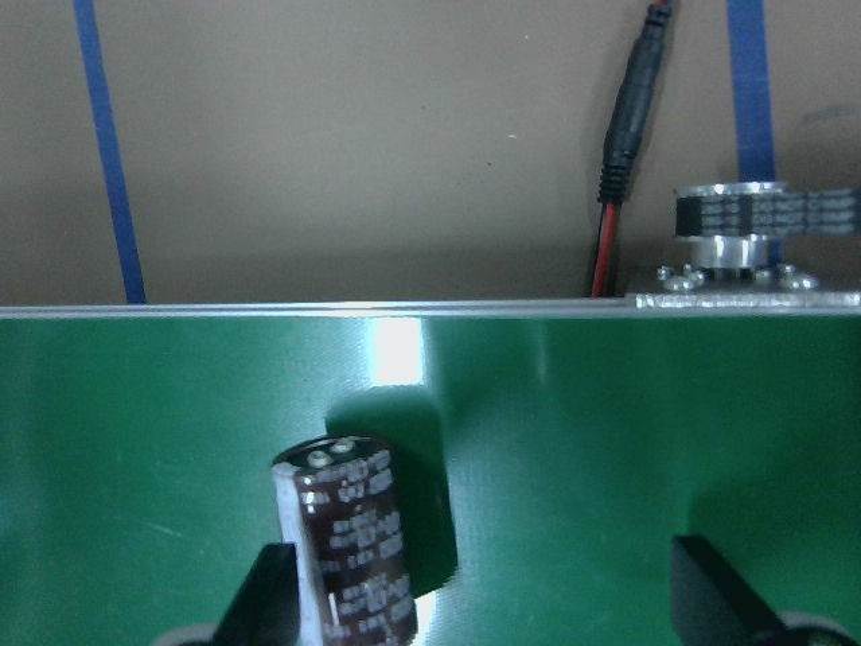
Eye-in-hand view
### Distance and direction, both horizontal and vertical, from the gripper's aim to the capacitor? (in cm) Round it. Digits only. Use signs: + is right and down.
[-4, -1]

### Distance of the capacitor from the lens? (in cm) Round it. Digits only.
16

